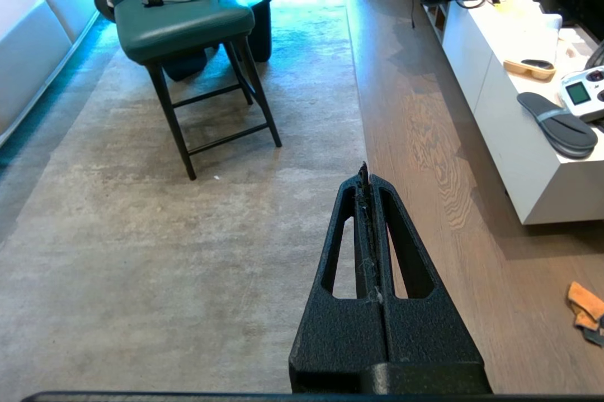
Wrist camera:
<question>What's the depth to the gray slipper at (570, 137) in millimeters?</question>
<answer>976 mm</answer>
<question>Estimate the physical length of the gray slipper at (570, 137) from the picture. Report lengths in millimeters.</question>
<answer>268 mm</answer>
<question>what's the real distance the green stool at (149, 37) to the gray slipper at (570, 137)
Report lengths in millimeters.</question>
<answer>1235 mm</answer>
